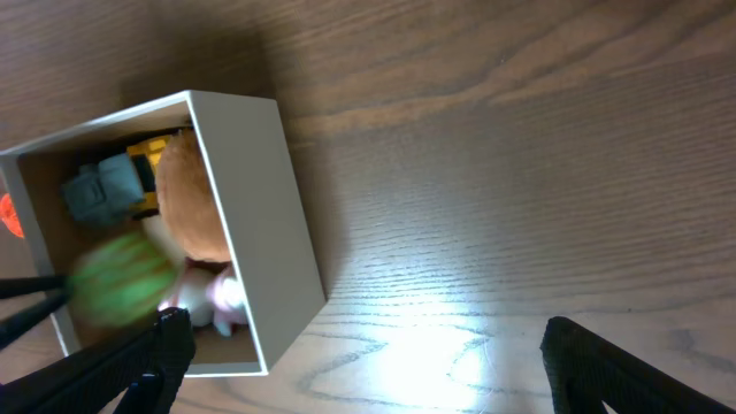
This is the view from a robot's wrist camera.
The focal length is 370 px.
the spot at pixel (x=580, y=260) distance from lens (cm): 27.2
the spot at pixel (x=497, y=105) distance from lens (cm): 26.8
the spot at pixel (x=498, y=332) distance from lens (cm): 30.0
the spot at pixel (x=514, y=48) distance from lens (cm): 25.7
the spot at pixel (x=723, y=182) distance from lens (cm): 23.8
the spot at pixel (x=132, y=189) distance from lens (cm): 29.1
